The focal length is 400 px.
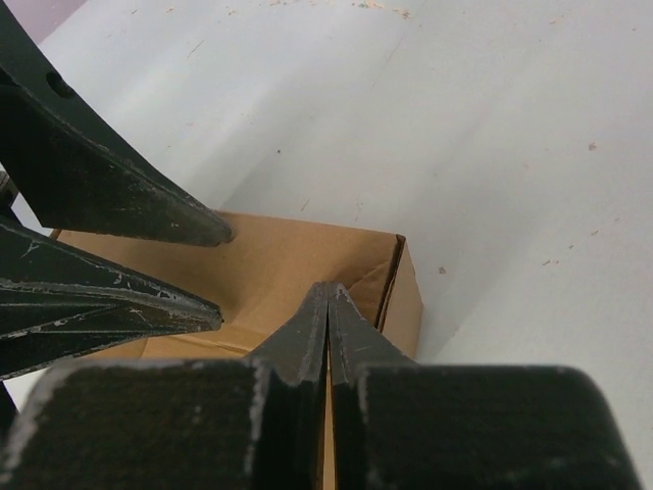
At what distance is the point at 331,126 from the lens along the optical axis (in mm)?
315

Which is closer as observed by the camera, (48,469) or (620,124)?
(48,469)

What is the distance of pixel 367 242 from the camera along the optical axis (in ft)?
0.517

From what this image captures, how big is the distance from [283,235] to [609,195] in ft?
0.648

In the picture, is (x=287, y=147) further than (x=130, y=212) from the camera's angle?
Yes

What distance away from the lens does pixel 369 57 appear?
33.8 cm

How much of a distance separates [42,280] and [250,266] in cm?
7.4

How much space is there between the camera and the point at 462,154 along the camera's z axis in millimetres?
271

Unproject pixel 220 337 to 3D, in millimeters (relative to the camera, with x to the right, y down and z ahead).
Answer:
(-42, 38, 157)

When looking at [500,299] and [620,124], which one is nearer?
[500,299]

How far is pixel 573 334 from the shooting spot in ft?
0.661

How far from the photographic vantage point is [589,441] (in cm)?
2.9

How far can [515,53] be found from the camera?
0.297 m

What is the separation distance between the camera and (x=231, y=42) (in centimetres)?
39.3

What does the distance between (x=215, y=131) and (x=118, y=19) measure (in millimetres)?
263

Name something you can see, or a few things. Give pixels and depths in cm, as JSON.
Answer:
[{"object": "box", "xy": [286, 255], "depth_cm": 16.3}]

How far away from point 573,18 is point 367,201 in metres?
0.210

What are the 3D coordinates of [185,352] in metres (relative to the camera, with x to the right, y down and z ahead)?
(-0.057, 0.045, 0.160)
